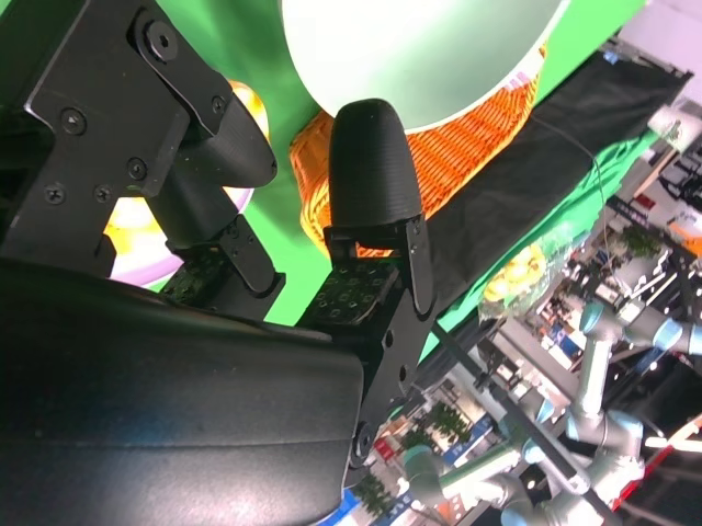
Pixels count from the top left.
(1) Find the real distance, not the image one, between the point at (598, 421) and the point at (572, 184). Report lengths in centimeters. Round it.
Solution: 104
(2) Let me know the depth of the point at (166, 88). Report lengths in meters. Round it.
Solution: 0.07
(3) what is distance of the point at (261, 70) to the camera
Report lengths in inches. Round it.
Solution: 12
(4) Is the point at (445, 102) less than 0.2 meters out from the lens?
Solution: Nope.
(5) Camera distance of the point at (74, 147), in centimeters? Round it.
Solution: 6
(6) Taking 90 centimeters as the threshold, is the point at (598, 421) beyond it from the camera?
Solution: Yep.
